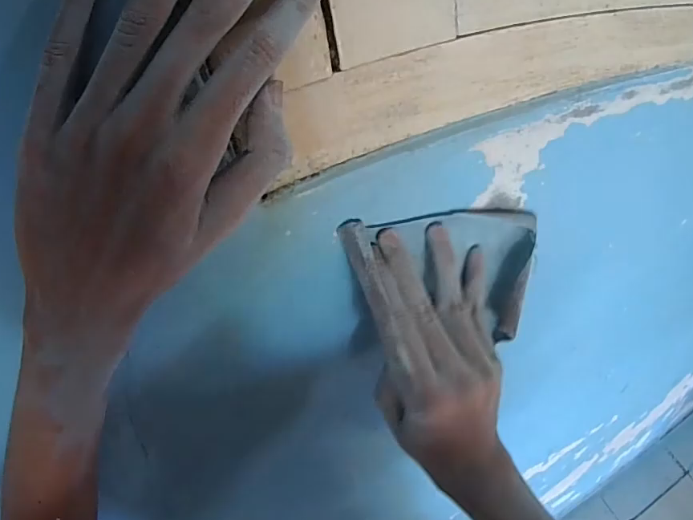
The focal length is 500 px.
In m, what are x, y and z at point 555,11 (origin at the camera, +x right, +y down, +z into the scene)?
(0.102, -0.133, 0.216)

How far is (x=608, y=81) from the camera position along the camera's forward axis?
26.5 cm

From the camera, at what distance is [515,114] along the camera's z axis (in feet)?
0.834

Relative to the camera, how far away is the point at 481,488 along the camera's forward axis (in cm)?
27.5

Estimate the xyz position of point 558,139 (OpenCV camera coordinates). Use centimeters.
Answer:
(12.8, -7.7, 27.8)

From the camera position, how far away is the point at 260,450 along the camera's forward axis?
1.112ft

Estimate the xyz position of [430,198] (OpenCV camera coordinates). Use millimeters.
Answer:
(45, -34, 265)

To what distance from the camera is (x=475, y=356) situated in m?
0.259

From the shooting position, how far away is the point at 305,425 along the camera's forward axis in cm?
34.3

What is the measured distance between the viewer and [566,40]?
0.774 feet

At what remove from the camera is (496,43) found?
0.728 ft

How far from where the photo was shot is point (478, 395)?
0.246 m

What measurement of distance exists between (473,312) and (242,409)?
0.521 feet
